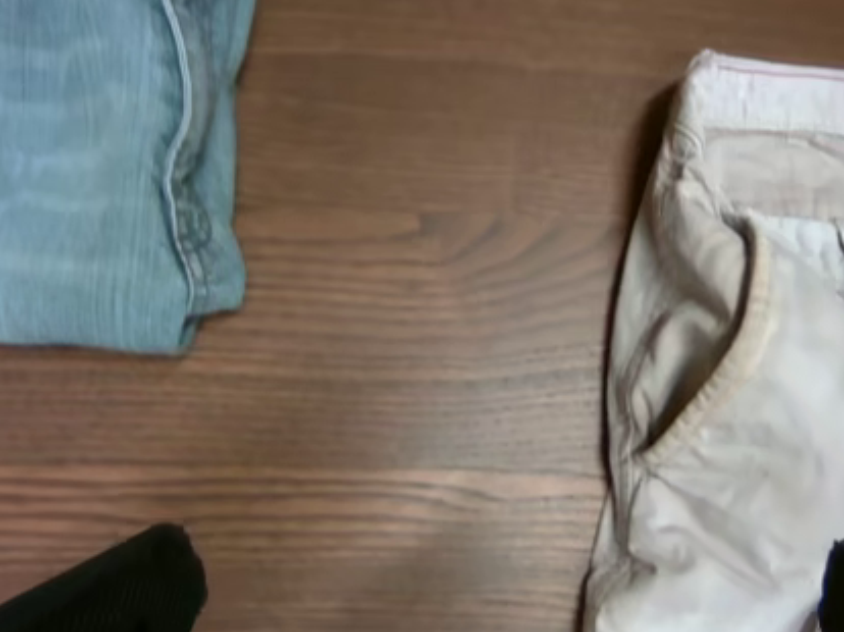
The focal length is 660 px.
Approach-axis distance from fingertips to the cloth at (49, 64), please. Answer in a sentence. The remaining forward travel before the fingers are even with the cloth at (49, 64) is 8.4 in.
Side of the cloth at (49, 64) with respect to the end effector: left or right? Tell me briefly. Measured against the claw, the cloth at (49, 64) lies left.
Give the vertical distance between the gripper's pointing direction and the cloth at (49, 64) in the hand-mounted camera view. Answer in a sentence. To line the gripper up with the cloth at (49, 64) in its own frame, it must move 2.0 in up.
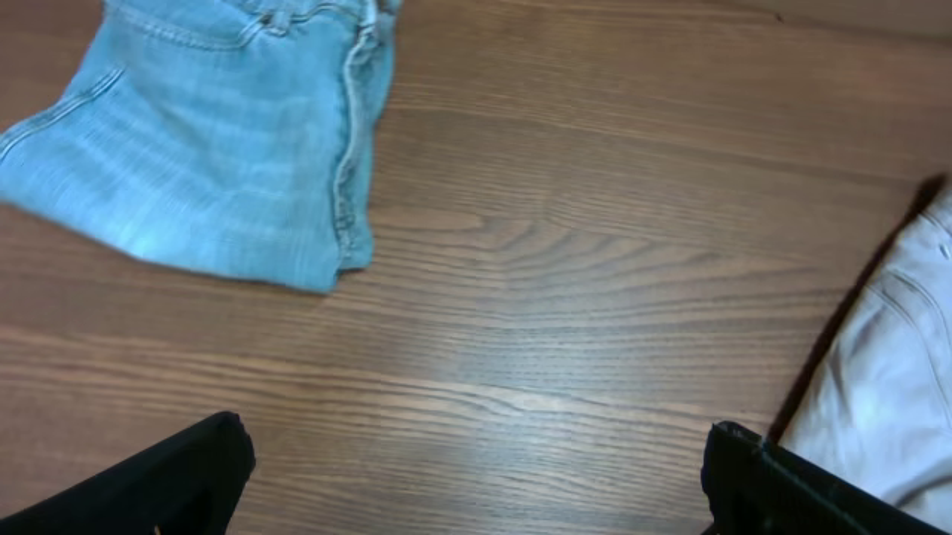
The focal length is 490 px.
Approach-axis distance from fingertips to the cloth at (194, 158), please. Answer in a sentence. The remaining forward travel before the fingers are even with the cloth at (194, 158) is 10.0 in.
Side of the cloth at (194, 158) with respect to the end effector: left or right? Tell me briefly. Measured against the claw, the cloth at (194, 158) lies left.
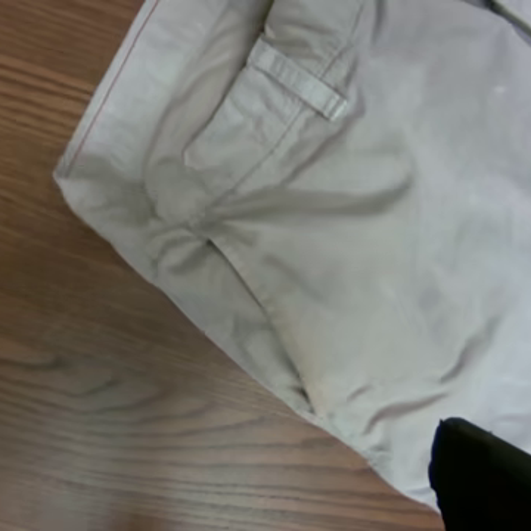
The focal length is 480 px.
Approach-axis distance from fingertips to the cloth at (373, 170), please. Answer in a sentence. The remaining forward travel before the fingers are even with the cloth at (373, 170) is 8.0 in.
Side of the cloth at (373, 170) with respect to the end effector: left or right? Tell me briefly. Measured against the claw, the cloth at (373, 170) lies right.
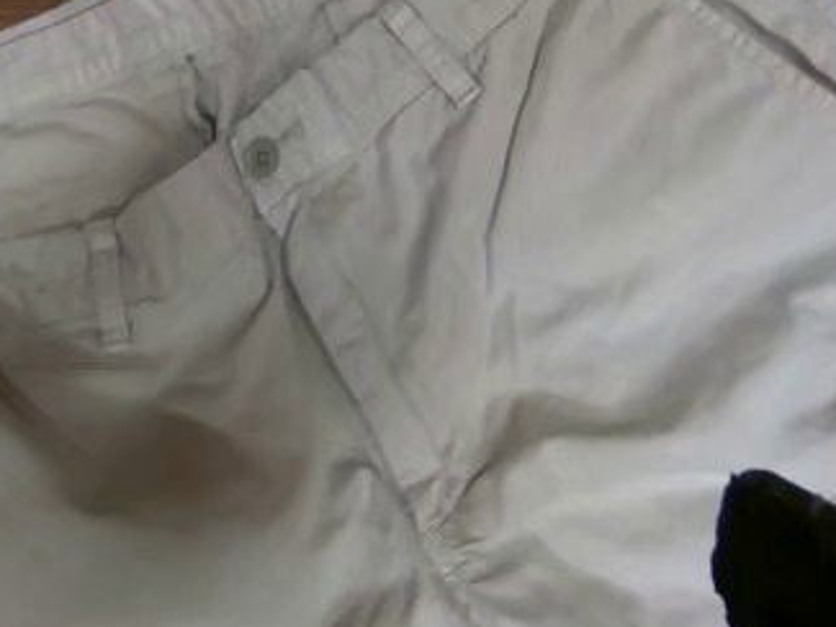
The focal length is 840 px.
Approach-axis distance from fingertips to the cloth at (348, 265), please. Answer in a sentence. The remaining forward travel before the fingers are even with the cloth at (348, 265) is 9.6 in.
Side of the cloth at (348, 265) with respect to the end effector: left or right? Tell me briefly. Measured against the claw, the cloth at (348, 265) lies right.
